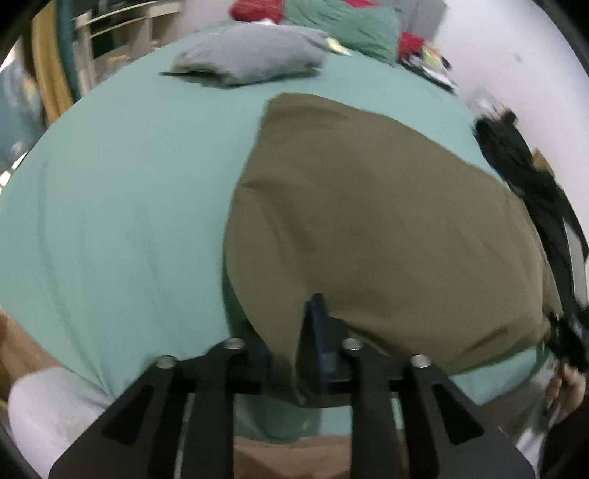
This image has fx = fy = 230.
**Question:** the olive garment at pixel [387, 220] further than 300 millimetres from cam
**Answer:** nope

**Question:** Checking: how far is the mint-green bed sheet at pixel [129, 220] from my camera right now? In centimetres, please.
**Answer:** 16.8 centimetres

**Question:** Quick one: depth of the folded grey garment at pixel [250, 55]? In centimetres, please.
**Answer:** 29.1 centimetres

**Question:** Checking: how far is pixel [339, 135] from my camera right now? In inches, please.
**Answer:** 7.0 inches

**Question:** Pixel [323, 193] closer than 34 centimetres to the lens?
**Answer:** yep

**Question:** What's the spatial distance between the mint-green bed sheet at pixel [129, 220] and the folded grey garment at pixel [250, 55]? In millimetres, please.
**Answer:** 335 millimetres

